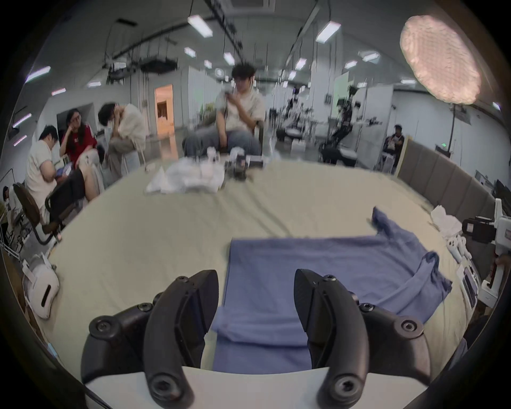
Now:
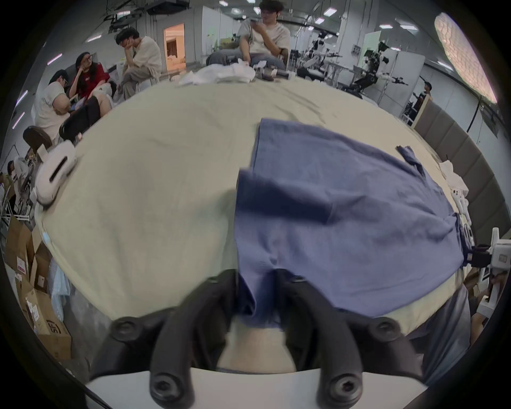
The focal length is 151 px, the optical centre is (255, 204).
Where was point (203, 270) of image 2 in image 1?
out of view
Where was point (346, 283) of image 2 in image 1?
out of view
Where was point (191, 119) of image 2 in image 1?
[143, 278]
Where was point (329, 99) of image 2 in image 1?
[300, 197]
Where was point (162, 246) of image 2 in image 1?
out of view
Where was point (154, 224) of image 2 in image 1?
out of view
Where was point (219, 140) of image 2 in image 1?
hidden
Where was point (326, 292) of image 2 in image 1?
out of view
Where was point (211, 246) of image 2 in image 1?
out of view
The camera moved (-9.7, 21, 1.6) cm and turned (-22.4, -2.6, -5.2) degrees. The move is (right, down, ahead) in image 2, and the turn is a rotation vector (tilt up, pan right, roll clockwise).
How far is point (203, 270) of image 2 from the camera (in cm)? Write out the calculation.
Match in image 1: out of view, so can't triangulate
Depth by eye ≈ 12.3 cm
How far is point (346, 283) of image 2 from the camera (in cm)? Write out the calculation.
Match in image 1: out of view, so can't triangulate
Depth by eye ≈ 13.5 cm
